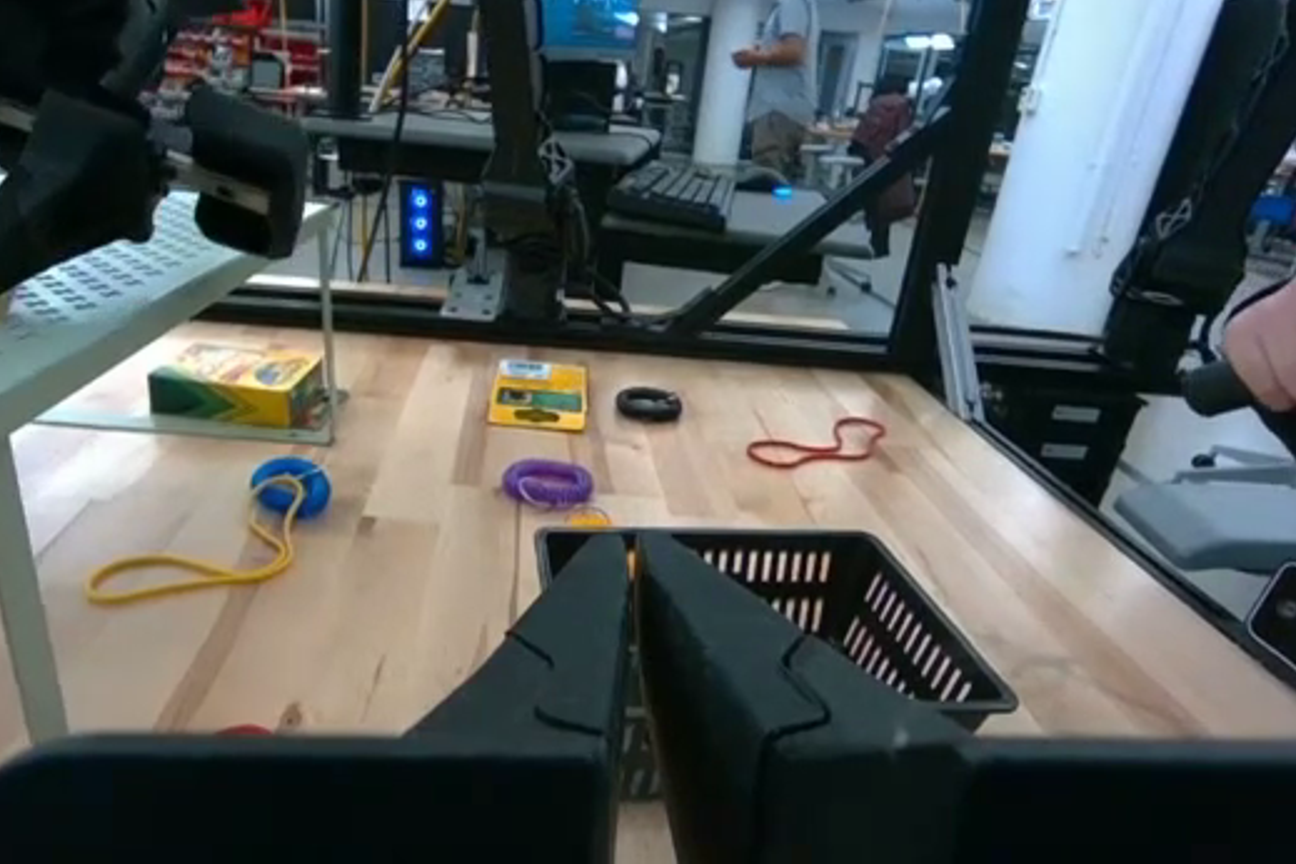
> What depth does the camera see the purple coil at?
Maybe 0.500 m.
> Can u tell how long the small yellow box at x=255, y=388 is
Best guess, 0.115 m.
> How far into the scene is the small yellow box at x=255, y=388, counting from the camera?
0.543 m or so.
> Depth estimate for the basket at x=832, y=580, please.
I'd estimate 0.373 m.
